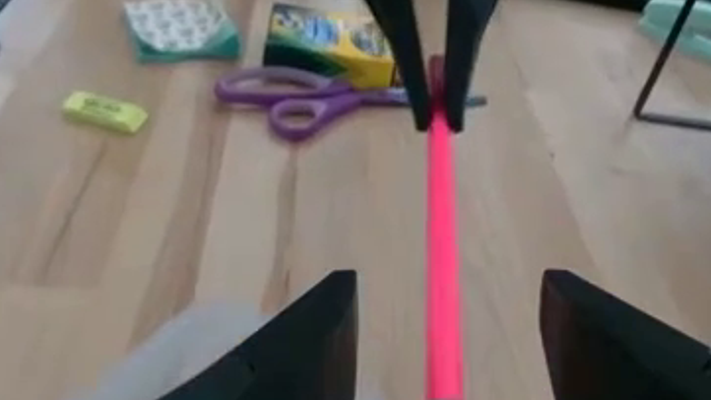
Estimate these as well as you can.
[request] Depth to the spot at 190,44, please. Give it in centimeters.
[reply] 47.6 cm.
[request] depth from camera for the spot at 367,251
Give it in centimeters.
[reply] Approximately 36.5 cm.
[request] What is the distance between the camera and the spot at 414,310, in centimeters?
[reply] I'd estimate 33.9 cm.
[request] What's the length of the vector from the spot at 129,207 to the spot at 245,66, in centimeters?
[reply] About 17.1 cm.
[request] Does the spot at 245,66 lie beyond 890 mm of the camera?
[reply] no
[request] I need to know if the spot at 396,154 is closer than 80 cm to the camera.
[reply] yes
